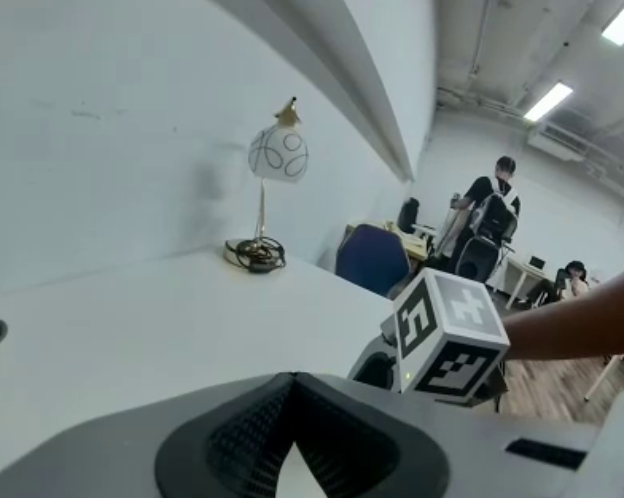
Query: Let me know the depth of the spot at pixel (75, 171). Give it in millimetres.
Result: ~283 mm
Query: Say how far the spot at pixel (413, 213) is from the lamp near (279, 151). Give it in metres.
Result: ~4.631 m
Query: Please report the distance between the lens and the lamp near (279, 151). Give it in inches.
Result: ~18.5 in
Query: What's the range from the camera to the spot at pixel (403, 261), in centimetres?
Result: ~147.1 cm
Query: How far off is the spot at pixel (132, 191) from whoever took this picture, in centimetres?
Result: ~39.6 cm
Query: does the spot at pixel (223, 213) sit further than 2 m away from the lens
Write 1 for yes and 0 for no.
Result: 0
